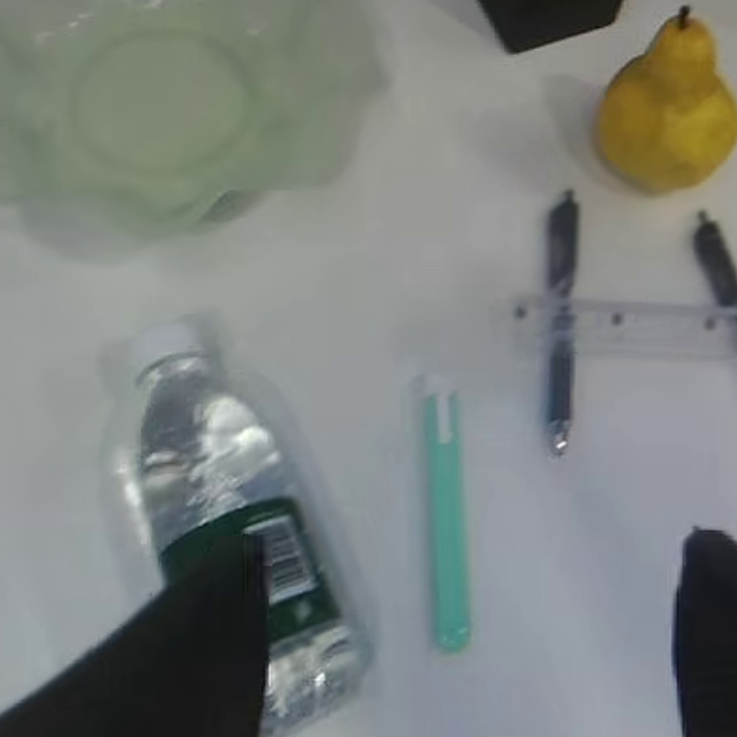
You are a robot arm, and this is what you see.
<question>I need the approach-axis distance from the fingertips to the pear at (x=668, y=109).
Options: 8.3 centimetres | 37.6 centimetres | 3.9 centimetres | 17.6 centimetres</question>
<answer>37.6 centimetres</answer>
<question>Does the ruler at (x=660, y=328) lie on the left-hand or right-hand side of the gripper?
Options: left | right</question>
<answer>right</answer>
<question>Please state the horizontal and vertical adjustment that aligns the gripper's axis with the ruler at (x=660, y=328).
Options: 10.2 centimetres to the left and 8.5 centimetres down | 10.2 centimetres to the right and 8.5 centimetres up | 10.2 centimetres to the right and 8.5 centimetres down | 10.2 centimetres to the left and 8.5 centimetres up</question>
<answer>10.2 centimetres to the right and 8.5 centimetres down</answer>
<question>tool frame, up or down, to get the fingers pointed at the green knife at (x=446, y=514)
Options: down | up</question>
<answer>down</answer>
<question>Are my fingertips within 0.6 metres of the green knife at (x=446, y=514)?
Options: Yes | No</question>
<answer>Yes</answer>
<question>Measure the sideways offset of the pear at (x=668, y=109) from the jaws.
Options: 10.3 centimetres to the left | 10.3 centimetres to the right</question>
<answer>10.3 centimetres to the right</answer>
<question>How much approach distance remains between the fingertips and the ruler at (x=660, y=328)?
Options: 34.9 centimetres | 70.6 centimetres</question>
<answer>34.9 centimetres</answer>
